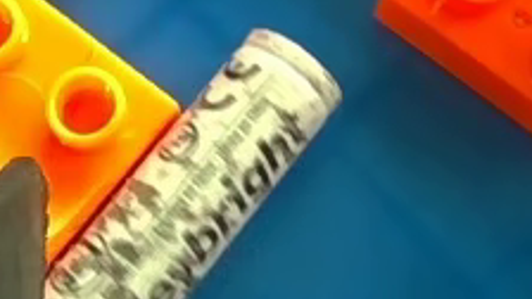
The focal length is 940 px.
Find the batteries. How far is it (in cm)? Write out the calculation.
Position in the image: (174, 205)
Edge pixels: (126, 181), (219, 255)
Span in pixels = sqrt((219 - 126)^2 + (255 - 181)^2) = 119 px
Real span: about 1.4 cm
Depth = focal length * real span / span in pixels = 940 * 1.4 / 119 = 11.1 cm
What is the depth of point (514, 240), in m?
0.114
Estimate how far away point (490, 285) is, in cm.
11.3
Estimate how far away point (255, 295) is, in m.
0.113
